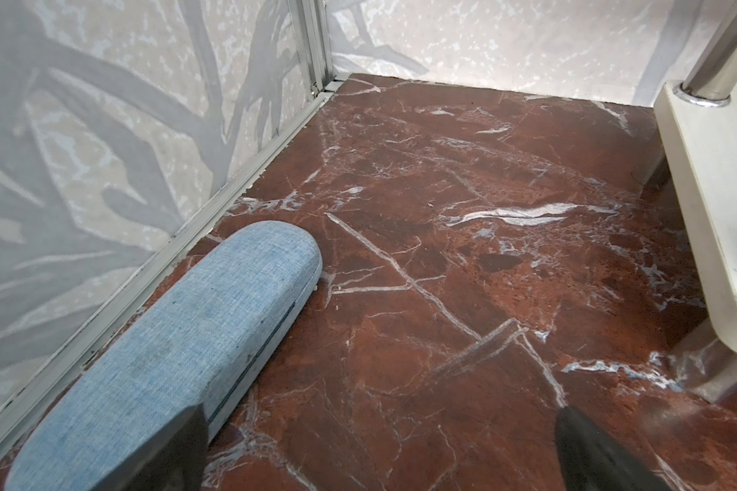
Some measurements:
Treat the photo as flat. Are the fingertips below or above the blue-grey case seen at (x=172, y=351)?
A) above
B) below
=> B
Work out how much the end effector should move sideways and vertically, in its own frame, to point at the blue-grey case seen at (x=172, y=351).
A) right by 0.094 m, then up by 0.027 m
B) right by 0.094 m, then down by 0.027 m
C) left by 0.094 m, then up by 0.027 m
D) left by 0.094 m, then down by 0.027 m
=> D
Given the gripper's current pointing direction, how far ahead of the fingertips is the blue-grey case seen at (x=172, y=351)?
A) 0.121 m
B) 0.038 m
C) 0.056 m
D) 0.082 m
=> C
